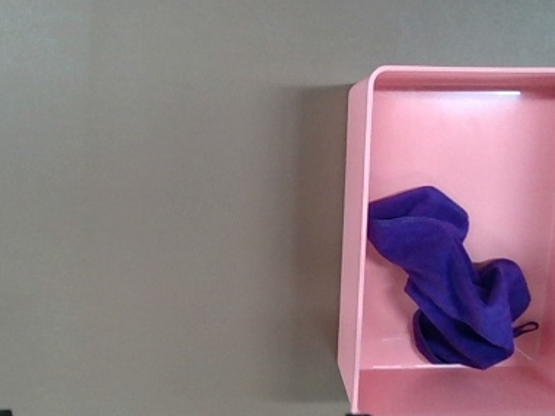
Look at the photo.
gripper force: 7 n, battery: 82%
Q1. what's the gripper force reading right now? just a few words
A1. it's 7 n

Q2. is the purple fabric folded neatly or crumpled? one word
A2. crumpled

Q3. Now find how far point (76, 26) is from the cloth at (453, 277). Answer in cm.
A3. 42.5 centimetres

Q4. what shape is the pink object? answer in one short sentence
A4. it's rectangular with rounded corners.

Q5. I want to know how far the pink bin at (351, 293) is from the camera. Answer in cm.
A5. 53.5 centimetres

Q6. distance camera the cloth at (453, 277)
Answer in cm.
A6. 54.5 centimetres

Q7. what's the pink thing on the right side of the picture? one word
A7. bin

